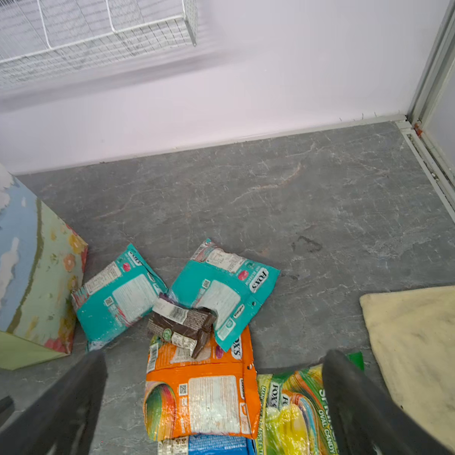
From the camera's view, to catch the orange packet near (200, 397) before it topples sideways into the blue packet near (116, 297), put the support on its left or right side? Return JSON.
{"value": "left"}
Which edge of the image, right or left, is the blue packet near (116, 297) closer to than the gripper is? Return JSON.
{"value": "left"}
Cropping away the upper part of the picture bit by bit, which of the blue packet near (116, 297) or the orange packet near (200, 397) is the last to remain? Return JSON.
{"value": "the orange packet"}
